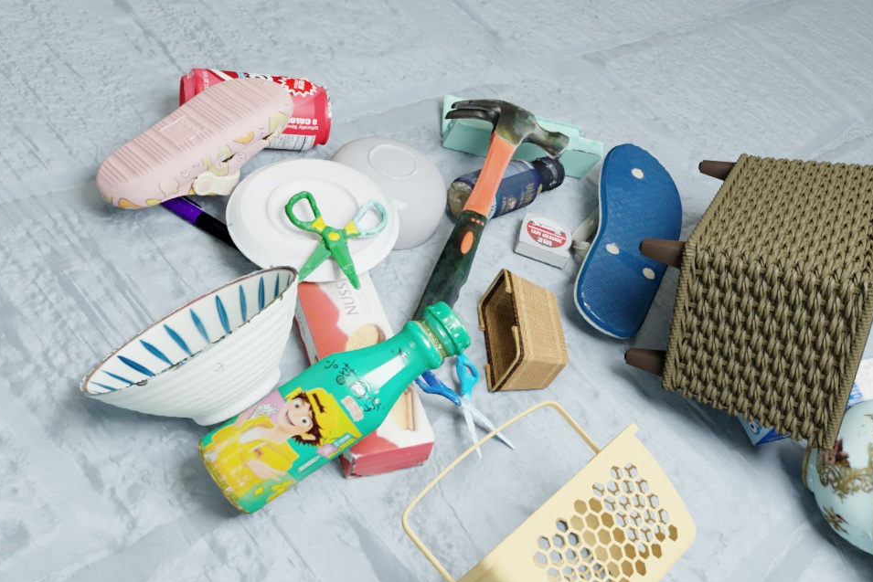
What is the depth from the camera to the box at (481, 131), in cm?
102.2
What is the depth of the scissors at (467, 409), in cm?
74.0
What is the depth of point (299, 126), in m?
0.83
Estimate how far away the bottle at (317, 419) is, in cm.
63.4
